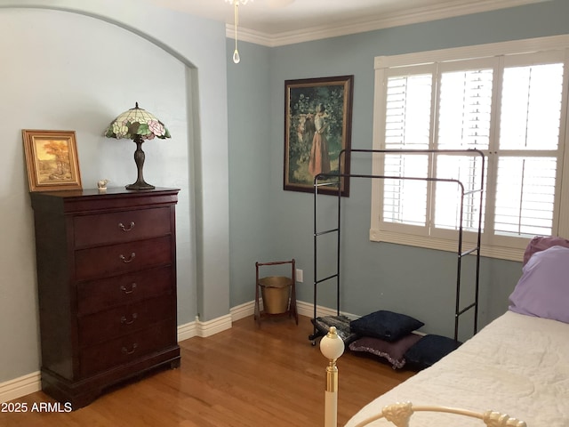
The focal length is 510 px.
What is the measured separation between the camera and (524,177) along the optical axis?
3.23m

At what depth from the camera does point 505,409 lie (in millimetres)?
1682

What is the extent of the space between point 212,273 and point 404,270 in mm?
1509

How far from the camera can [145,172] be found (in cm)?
361

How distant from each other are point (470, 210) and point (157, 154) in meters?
2.24

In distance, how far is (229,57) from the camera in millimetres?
4113

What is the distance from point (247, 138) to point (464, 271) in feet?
6.78

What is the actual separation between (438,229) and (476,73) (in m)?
1.09

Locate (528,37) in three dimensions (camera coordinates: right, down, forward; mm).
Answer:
(1511, -1087, 3143)

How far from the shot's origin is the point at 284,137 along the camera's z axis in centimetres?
447

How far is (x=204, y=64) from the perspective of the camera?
151 inches

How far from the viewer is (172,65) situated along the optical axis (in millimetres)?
3711

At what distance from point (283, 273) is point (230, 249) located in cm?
59

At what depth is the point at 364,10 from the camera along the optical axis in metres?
3.58

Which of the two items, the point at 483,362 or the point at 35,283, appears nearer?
the point at 483,362

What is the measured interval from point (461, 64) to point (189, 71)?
1.96 meters

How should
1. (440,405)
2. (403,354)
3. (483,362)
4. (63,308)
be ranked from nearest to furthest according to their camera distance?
(440,405) → (483,362) → (63,308) → (403,354)

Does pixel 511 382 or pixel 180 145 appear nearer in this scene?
pixel 511 382

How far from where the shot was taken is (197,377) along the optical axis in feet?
10.9

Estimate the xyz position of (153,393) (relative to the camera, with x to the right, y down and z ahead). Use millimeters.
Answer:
(-802, 1101, 3104)

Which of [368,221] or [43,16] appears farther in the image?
[368,221]

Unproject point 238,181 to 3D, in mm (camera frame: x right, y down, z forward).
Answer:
(-392, -278, 4340)

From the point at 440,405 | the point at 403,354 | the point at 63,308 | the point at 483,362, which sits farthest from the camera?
the point at 403,354
